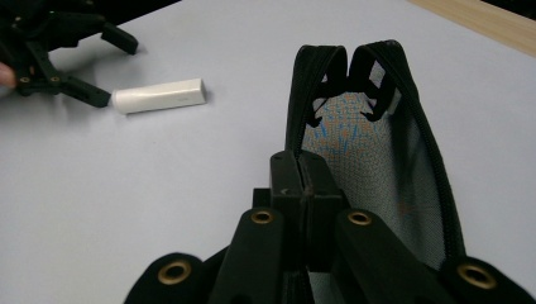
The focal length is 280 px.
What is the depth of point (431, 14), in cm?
31.7
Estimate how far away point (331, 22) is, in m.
0.333
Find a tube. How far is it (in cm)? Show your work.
Position in the image: (159, 96)
Edges: (111, 103), (204, 90)
Size in the image = √((204 − 111)² + (103 − 90)²) = 94 px
Real size ≈ 9.3 cm
Depth = focal length × real size ÷ size in the image = 280 × 9.3 ÷ 94 = 27.7 cm
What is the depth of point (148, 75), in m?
0.322
